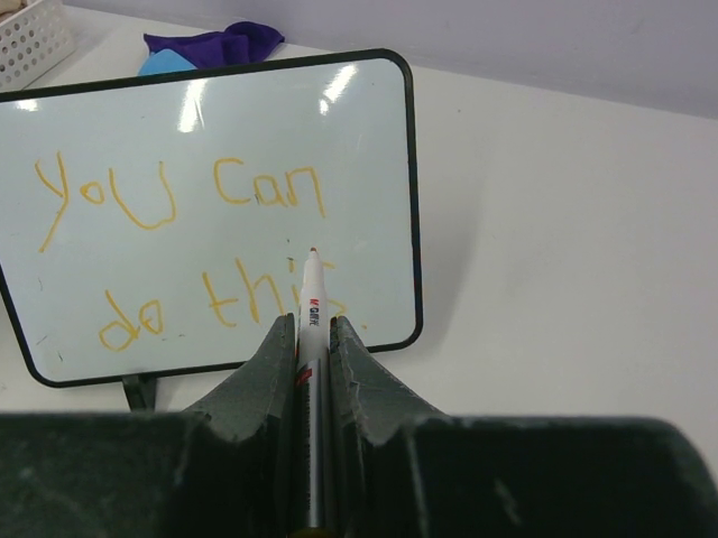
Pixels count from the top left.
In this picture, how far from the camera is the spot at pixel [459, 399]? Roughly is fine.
about 0.38 metres
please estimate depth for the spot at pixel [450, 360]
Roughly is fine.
about 0.40 metres
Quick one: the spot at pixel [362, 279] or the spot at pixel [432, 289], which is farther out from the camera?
the spot at pixel [432, 289]
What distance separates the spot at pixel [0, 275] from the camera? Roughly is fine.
about 0.32 metres
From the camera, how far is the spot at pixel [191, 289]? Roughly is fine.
about 0.34 metres
